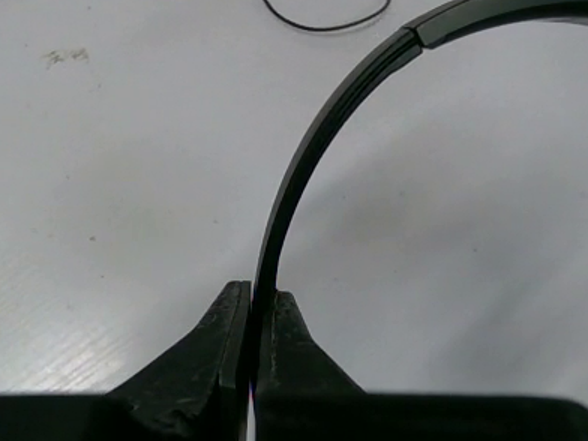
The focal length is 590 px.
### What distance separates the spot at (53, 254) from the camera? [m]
Roughly 0.333 meters.

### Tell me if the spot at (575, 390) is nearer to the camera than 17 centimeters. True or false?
false

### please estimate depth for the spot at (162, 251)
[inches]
Around 13.7 inches.

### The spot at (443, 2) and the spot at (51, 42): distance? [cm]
I'd say 27.4 centimeters.

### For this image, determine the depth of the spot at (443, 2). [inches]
Its depth is about 17.2 inches.

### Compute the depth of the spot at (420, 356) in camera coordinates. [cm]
Maybe 37.2 centimeters.

